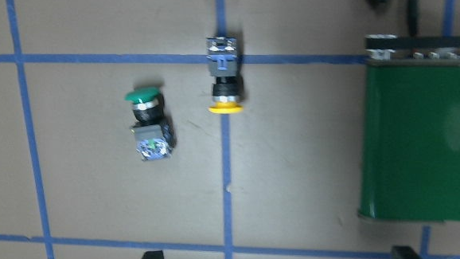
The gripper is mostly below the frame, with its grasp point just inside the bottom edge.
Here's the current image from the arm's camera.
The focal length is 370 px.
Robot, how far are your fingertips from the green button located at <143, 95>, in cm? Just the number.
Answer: 28.1
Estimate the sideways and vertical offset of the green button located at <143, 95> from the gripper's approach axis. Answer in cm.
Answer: left 12.4; up 6.1
